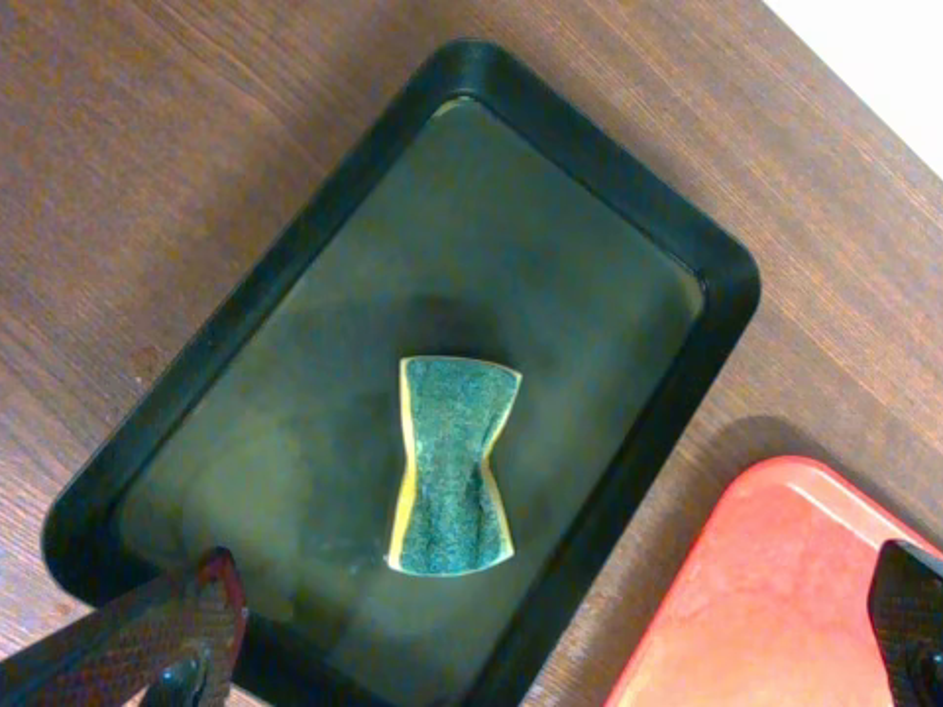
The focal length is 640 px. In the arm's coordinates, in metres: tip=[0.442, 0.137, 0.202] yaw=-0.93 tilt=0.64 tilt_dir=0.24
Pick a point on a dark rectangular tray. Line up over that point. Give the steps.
Dark rectangular tray: pixel (492, 244)
Where the gripper would land: (438, 485)
Gap right in the picture: about 0.025 m
Gap up in the picture: about 0.115 m
Picture right, in the arm's axes = (cos(yaw), sin(yaw)) = (cos(-0.93), sin(-0.93)) = (0.598, -0.802)
Picture up, in the arm's axes = (-sin(yaw), cos(yaw)) = (0.802, 0.598)
Move = gap right * picture right + gap up * picture up = 0.025 * (0.598, -0.802) + 0.115 * (0.802, 0.598) = (0.107, 0.049) m
New position = tip + move = (0.442, 0.137) + (0.107, 0.049) = (0.549, 0.186) m
Distance to move = sqrt(0.107^2 + 0.049^2) = 0.118 m
Lined up before moving (within 0.02 m)? 0.118 >= 0.02, so no
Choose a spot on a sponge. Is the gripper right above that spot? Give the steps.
Sponge: pixel (448, 539)
Where the gripper would land: (438, 485)
Gap right in the picture: about 0.005 m
Gap up in the picture: about -0.022 m
Picture right, in the arm's axes = (cos(yaw), sin(yaw)) = (cos(-0.93), sin(-0.93)) = (0.598, -0.802)
Picture up, in the arm's axes = (-sin(yaw), cos(yaw)) = (0.802, 0.598)
Move = gap right * picture right + gap up * picture up = 0.005 * (0.598, -0.802) + (-0.022) * (0.802, 0.598) = (-0.015, -0.017) m
New position = tip + move = (0.442, 0.137) + (-0.015, -0.017) = (0.427, 0.120) m
Distance to move = sqrt((-0.015)^2 + (-0.017)^2) = 0.023 m
Lined up (within 0.02 m)? 0.023 >= 0.02, so no
